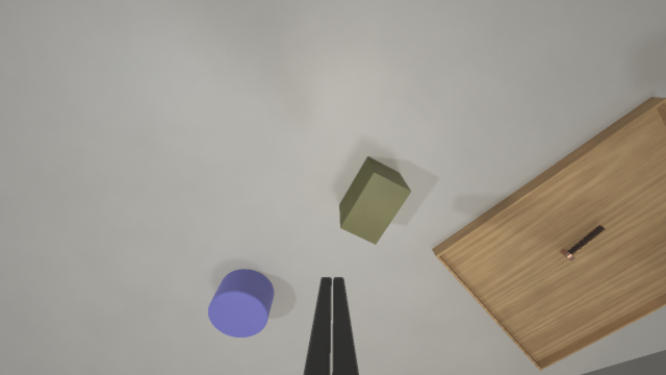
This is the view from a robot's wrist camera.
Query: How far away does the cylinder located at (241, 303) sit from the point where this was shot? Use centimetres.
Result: Approximately 26.8 centimetres.
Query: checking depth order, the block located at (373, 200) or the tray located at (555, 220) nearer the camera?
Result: It's the block.
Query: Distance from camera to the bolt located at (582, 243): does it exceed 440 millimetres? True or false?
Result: false
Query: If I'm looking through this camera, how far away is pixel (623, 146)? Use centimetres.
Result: Its depth is about 24.6 centimetres.
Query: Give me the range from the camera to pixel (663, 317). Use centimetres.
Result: Somewhere near 31.5 centimetres.
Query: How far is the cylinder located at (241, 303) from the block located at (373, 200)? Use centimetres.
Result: Close to 15.1 centimetres.
